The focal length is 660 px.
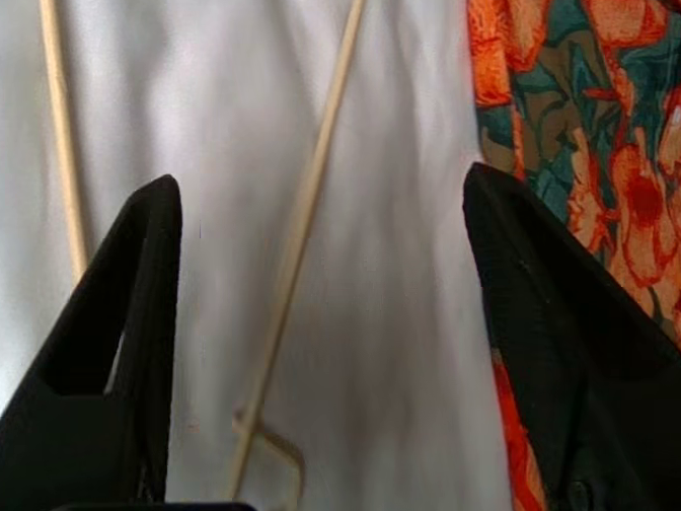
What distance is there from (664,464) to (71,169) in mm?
127

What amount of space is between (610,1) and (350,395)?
31.6 centimetres

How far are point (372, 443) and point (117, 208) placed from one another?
0.13 meters

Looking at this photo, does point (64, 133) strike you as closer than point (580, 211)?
Yes

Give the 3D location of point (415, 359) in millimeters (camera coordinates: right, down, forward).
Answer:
(28, 40, 257)

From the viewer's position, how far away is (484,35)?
28.1 centimetres

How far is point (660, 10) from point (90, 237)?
0.41 metres

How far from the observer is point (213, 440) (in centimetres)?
17.9

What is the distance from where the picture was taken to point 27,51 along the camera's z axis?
0.14 m

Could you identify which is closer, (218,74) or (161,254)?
(161,254)

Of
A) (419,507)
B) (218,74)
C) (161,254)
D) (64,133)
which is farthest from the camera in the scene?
(419,507)

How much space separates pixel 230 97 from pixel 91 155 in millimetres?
51

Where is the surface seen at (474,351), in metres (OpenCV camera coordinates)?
(0.056, 0.041, 0.291)

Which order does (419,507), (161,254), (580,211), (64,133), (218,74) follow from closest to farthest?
(161,254) < (64,133) < (218,74) < (419,507) < (580,211)

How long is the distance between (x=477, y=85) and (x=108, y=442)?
0.800ft

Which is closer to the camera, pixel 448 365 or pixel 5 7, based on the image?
pixel 5 7

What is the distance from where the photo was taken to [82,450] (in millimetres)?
77

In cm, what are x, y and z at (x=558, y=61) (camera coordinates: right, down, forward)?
(10.8, -9.8, 33.8)

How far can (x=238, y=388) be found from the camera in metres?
0.19

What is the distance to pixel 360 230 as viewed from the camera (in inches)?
9.11

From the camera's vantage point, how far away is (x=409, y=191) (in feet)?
0.84

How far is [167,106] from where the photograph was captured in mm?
170

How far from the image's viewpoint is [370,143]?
0.782 feet
